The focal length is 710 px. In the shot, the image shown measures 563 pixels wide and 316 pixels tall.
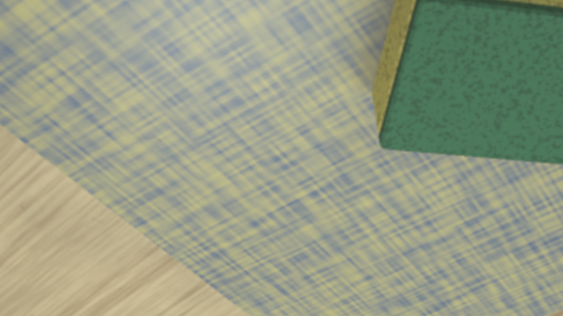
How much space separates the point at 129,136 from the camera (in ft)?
0.970

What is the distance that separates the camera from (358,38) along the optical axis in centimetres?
26.2

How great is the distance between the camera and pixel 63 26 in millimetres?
260

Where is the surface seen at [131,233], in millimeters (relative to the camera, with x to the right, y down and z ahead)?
(-69, 35, 339)

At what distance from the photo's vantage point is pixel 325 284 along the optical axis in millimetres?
365

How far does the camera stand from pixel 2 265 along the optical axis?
354mm

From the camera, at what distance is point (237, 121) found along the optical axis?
290mm

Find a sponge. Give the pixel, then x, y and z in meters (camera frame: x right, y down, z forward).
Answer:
[528, 63], at (0.082, -0.031, 0.230)

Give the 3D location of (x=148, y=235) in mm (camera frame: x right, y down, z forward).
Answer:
(-61, 35, 338)

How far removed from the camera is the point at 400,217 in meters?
0.331

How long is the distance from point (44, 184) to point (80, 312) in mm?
94

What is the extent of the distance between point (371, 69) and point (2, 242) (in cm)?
19.1

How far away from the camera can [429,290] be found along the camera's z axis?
37.0 cm
